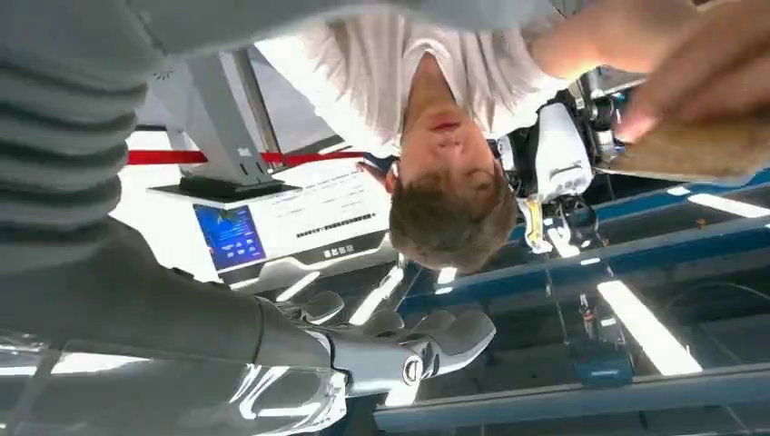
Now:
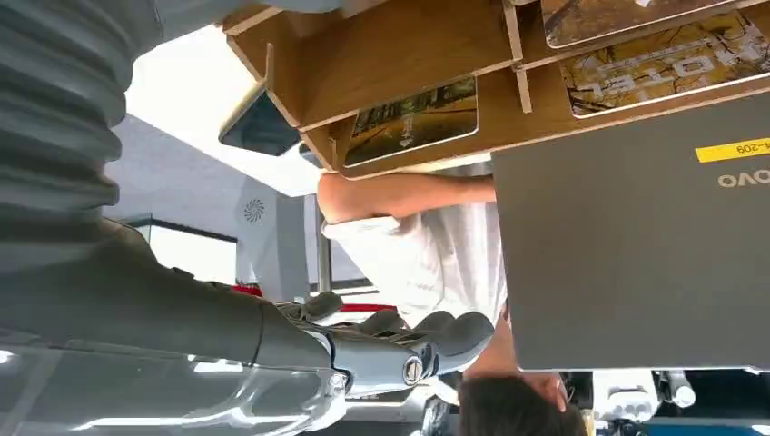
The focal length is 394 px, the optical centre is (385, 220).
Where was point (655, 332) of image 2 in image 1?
out of view
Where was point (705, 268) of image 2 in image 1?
out of view
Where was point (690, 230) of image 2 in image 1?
out of view
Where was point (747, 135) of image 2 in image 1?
out of view
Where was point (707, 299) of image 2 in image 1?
out of view
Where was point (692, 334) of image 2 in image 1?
out of view
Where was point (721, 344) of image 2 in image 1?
out of view
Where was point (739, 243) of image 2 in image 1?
out of view
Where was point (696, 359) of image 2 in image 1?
out of view
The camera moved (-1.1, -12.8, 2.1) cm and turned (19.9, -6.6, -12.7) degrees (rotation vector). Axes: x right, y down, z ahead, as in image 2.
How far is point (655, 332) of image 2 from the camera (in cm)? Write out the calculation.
Match in image 1: out of view, so can't triangulate
Estimated depth ≈ 23.8 cm
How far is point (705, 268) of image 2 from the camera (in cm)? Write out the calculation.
Match in image 1: out of view, so can't triangulate
Estimated depth ≈ 24.2 cm
